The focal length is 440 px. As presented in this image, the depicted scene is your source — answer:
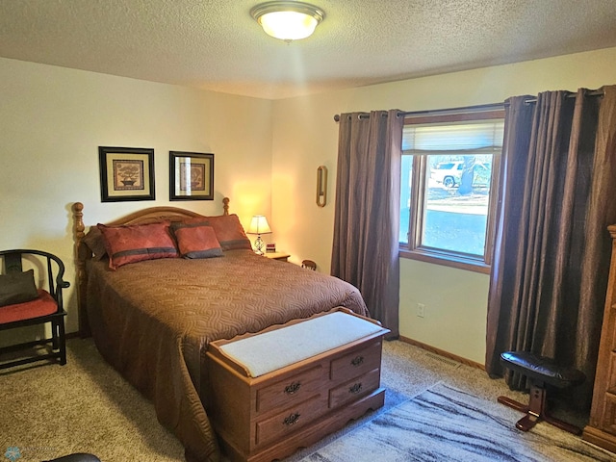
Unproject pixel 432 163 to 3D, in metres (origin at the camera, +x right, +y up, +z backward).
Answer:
(1.04, 0.57, -3.63)

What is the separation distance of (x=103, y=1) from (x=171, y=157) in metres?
2.19

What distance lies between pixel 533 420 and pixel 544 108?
1.91 meters

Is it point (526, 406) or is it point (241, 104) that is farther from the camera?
point (241, 104)

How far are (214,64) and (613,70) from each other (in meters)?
2.60

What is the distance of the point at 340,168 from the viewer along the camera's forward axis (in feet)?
13.3

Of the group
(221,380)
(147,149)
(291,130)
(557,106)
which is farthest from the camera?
(291,130)

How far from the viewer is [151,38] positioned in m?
2.59

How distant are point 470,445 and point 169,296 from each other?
194cm

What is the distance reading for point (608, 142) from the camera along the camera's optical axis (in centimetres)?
249

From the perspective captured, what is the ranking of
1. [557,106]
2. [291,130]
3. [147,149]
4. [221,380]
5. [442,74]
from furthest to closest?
[291,130]
[147,149]
[442,74]
[557,106]
[221,380]

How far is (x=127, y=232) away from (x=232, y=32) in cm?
193

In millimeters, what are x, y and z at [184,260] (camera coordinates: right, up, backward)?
(-1039, -247, -3660)

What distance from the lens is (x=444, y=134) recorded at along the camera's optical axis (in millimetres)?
3445

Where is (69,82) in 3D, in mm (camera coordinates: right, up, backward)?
(-1907, 1190, -3486)

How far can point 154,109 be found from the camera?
13.1 ft

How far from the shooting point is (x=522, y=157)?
2895 mm

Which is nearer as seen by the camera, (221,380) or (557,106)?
(221,380)

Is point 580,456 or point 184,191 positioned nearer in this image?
point 580,456

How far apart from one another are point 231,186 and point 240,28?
2407 mm

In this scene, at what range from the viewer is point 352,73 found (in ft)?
11.3

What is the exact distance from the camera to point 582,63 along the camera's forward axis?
2695mm

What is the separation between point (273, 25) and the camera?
215cm
